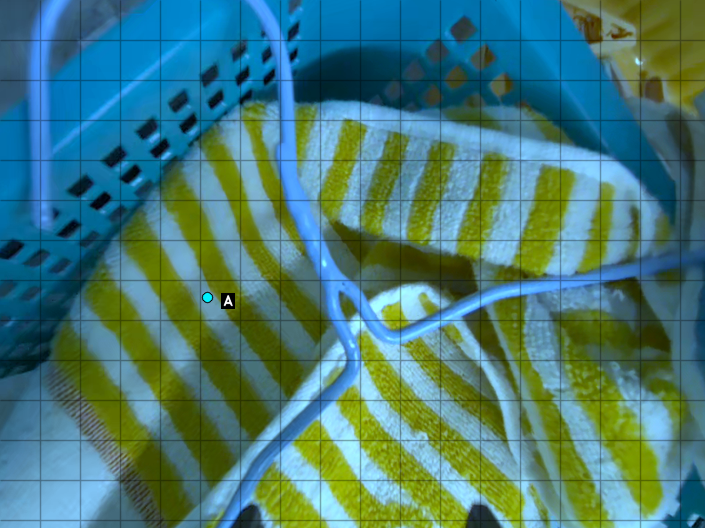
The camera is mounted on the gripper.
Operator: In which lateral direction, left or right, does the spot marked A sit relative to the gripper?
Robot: left
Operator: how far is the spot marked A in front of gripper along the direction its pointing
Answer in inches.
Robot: 2.8 inches
